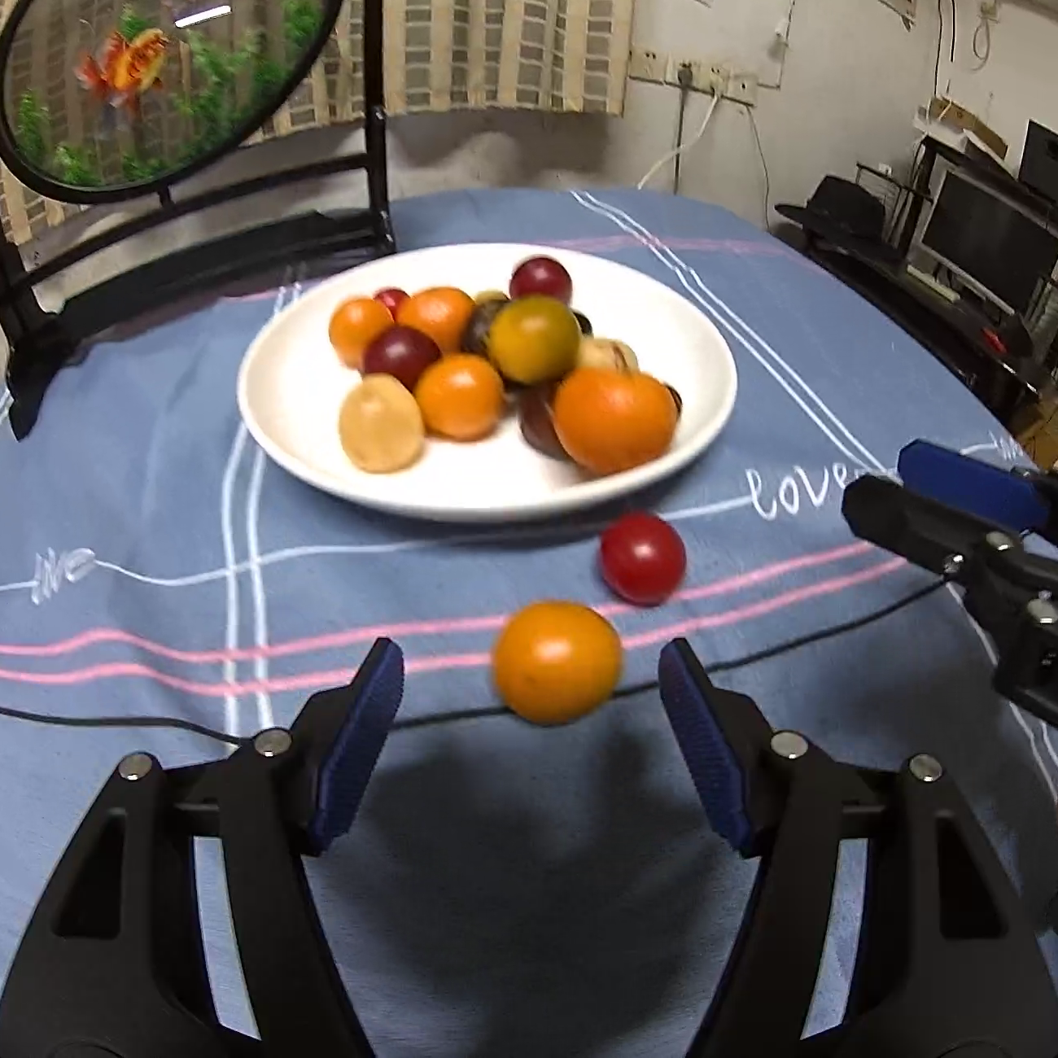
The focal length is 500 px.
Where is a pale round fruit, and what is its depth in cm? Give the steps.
Location: (382, 431)
Edges: (381, 374), (381, 473)
Span in pixels = 473 - 374 = 99 px
Real span ≈ 4.0 cm
Distance = focal length · real span / span in pixels = 500 · 4.0 / 99 = 20.2 cm
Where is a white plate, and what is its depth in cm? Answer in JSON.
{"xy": [295, 383], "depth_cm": 23.6}
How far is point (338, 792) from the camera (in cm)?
7.1
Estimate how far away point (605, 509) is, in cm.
20.6
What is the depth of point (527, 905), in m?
0.11
